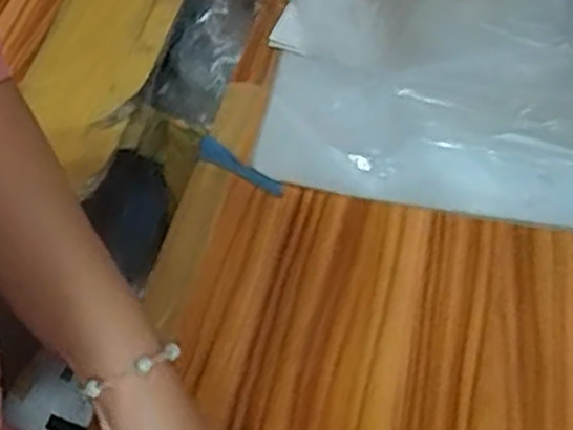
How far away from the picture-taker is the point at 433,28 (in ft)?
2.076

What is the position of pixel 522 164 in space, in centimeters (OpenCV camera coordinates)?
(15.1, -3.6, 57.2)

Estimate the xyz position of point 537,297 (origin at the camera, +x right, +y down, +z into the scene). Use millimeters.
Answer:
(146, 47, 530)

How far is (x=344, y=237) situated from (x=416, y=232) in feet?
0.149

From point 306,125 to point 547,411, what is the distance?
240 mm

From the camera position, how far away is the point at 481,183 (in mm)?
578

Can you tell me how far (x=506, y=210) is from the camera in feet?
1.896

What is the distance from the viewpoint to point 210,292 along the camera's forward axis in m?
0.533

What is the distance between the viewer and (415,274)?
0.534 meters

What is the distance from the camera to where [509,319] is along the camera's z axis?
523 mm

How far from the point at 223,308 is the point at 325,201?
0.105 m

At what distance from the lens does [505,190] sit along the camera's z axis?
0.576 m

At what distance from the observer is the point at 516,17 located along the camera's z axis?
0.638 m

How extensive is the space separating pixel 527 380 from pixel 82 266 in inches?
10.89

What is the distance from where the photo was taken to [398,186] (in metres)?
0.593

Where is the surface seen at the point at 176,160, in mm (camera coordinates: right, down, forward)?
(-91, -45, 667)
